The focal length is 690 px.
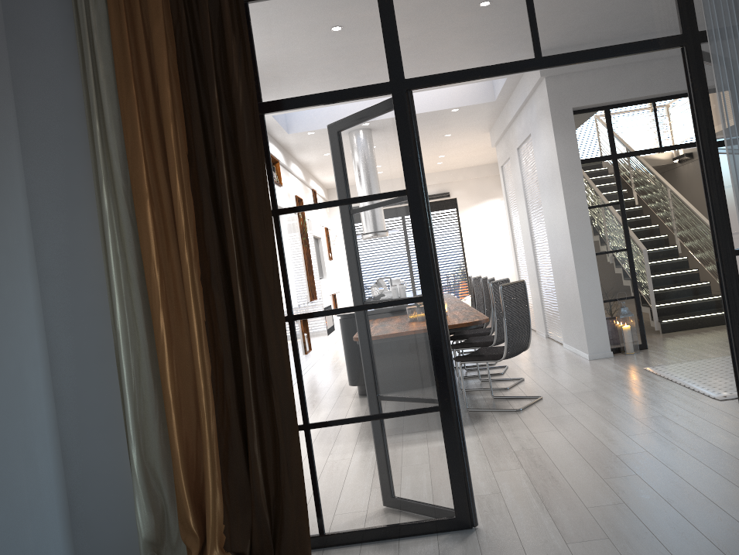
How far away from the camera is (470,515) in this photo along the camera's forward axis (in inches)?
128

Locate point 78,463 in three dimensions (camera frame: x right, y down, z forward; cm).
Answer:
(-132, 84, 315)

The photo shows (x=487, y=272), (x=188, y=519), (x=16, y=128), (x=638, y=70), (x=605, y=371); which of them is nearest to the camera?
(x=188, y=519)

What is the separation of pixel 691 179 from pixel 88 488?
11897mm

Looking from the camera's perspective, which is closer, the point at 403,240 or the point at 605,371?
the point at 403,240

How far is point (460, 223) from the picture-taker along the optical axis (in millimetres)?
15843

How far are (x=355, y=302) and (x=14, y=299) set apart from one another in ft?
4.88

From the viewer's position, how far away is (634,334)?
23.9 ft

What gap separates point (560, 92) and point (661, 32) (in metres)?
4.27

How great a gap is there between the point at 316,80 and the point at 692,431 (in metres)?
3.10

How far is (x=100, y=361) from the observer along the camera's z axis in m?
3.14

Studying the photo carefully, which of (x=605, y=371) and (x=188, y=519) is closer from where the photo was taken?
(x=188, y=519)

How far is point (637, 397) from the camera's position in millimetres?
5348

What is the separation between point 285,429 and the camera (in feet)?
9.45

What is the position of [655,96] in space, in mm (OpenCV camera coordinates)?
(3109, -1966, 7359)

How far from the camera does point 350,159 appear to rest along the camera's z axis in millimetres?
3280

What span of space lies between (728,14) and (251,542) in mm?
3042

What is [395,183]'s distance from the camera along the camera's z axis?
10.7 feet

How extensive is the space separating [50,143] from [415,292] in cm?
182

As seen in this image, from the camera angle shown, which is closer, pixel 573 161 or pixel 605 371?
pixel 605 371

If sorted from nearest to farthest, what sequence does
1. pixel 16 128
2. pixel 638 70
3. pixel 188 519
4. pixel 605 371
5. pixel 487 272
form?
pixel 188 519, pixel 16 128, pixel 605 371, pixel 638 70, pixel 487 272

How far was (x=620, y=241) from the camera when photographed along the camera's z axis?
749 centimetres

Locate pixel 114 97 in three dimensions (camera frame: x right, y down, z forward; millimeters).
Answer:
(-1152, -814, 3075)
